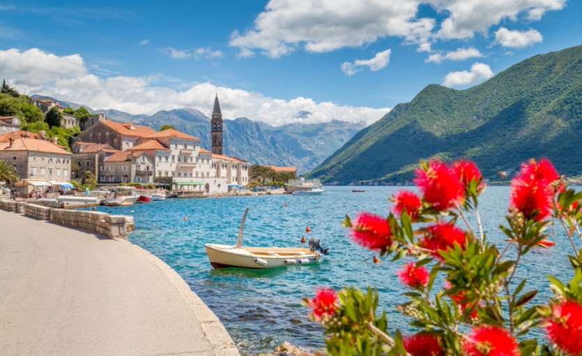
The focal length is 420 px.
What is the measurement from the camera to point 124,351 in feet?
19.5

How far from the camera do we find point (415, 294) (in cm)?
304

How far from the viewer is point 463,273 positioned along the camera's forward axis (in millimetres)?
2365

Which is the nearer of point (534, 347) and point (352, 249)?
point (534, 347)

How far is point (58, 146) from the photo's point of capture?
76812 millimetres

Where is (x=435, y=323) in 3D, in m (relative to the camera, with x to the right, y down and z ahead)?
(0.98, 0.99, 2.86)

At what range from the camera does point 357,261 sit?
21.3 meters

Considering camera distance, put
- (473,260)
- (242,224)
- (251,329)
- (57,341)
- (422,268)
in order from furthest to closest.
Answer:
1. (242,224)
2. (251,329)
3. (57,341)
4. (422,268)
5. (473,260)

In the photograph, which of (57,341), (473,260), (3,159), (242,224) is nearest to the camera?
(473,260)

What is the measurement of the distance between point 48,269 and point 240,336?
5593 millimetres

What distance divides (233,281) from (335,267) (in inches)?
218

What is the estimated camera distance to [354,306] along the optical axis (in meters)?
2.43

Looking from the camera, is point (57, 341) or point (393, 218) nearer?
point (393, 218)

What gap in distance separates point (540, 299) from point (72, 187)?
7027cm

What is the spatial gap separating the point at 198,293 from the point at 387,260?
10230 mm

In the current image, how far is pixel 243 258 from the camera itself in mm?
18391

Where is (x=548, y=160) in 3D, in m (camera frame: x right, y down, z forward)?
(1.68, -0.11, 2.74)

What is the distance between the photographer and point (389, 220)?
8.60ft

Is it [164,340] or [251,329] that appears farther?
[251,329]

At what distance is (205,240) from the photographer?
29156mm

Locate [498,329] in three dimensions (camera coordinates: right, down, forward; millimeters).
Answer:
(1085, 795, 2199)

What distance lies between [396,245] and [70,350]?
5.40 metres

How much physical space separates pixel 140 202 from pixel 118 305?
69.1m
